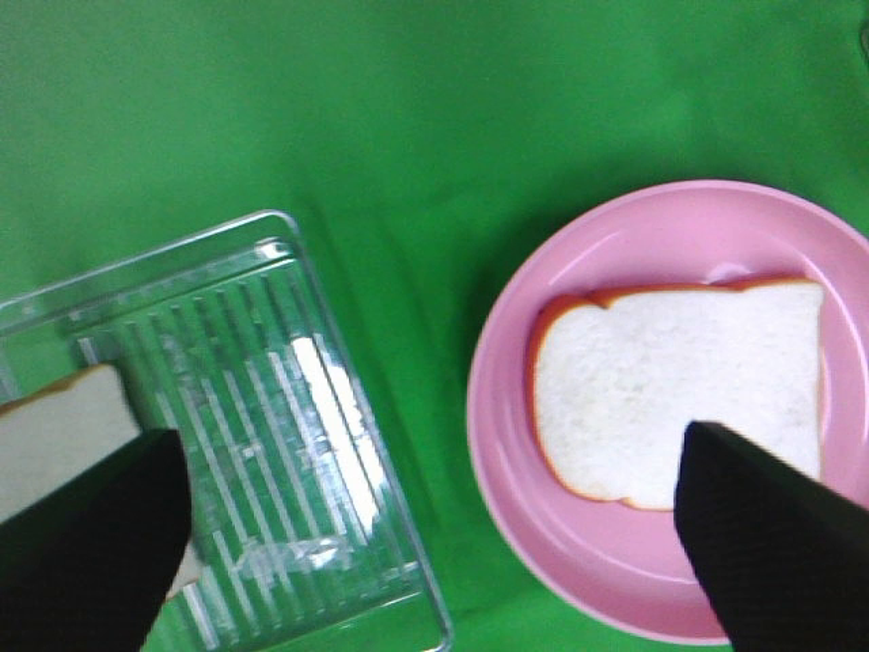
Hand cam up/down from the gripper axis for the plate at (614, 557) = down
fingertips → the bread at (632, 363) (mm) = 206
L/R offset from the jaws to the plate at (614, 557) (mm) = right: 89
